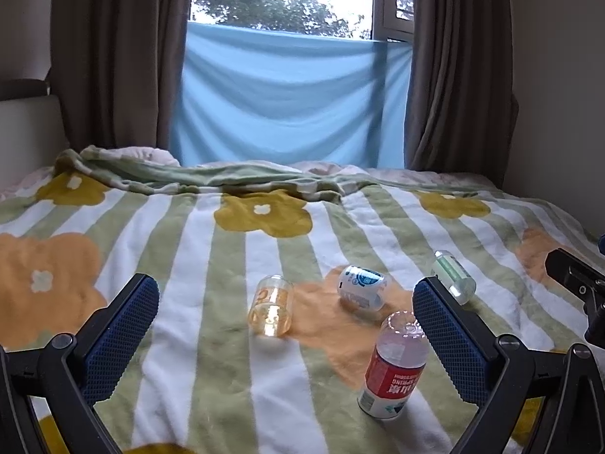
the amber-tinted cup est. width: 2.3 inches.
